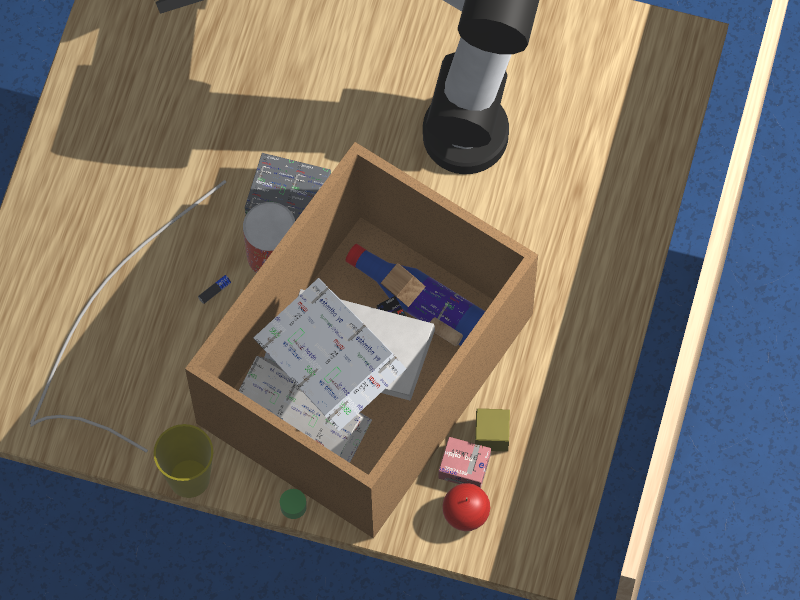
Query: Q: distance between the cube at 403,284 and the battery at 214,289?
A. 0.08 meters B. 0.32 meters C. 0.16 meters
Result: B.
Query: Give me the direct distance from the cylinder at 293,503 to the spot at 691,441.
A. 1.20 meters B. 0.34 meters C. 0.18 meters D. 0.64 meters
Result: A.
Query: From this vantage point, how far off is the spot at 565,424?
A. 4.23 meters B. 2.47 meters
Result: A.
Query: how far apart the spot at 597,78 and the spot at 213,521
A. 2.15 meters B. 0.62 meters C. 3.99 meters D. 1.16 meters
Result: D.
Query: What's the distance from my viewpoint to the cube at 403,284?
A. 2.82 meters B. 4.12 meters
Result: B.
